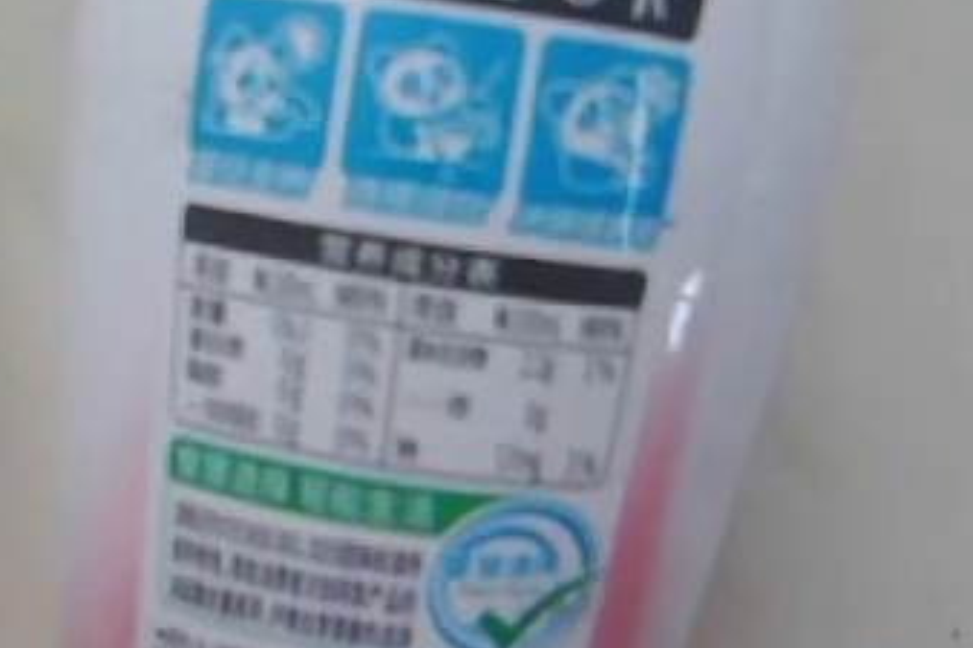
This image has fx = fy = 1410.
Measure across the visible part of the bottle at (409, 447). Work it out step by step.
Actual size ≈ 5.5 cm
Edges: (75, 410), (736, 484)
Apparent size = √((736 − 75)² + (484 − 410)²) = 665 px
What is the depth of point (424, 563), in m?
0.106
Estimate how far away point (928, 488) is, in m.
0.170
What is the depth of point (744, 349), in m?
0.111
